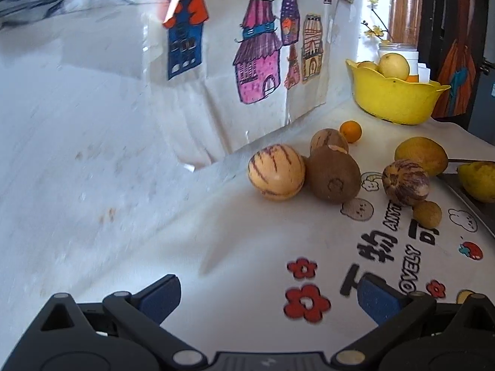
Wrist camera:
If the white jar were picked up and set down at the kiwi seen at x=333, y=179, it would have traveled across the image to the left.
In image terms, the vertical direction the kiwi must move to reach the white jar is up.
Moving the white jar over to the brown fruit seen at x=325, y=137 requires a horizontal shift in the frame to the left.
Judged by distance to the camera, the kiwi versus the white jar is closer.
To be horizontally centred in the photo, the yellow bowl seen at x=398, y=101 would need to move left.
Along the camera's depth axis, the yellow bowl seen at x=398, y=101 relative to the kiwi is farther.
